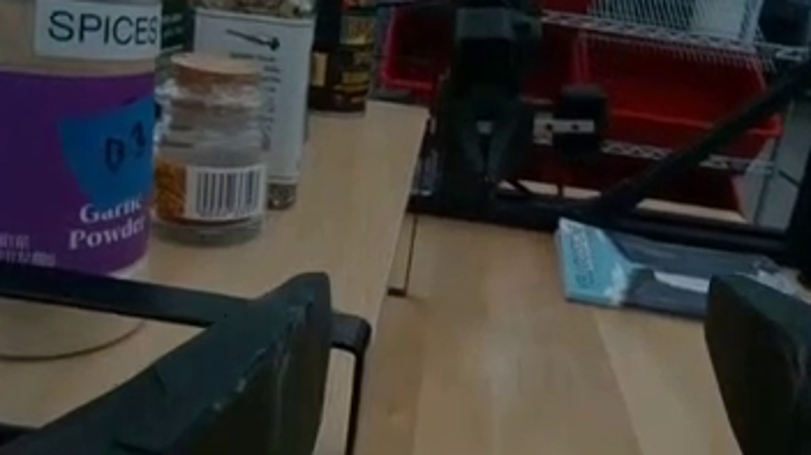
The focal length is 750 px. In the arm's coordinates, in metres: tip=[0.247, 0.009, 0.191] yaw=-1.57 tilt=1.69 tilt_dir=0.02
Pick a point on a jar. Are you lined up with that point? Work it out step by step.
Jar: at (211, 139)
Spot straight below the gripper: below the image
Gap right in the image ≈ -0.091 m
Gap up in the image ≈ 0.140 m
Image right, in the arm's axes = (cos(yaw), sin(yaw)) = (cos(-1.57), sin(-1.57)) = (0.001, -1.000)
Image up, in the arm's axes = (-sin(yaw), cos(yaw)) = (1.000, 0.001)
Move = gap right * image right + gap up * image up = -0.091 * (0.001, -1.000) + 0.140 * (1.000, 0.001) = (0.140, 0.091) m
Goal = tip + move = (0.247, 0.009) + (0.140, 0.091) = (0.387, 0.100) m
Length of the move = sqrt(0.140^2 + 0.091^2) = 0.167 m
Lined up (within 0.02 m)? 0.167 >= 0.02, so no
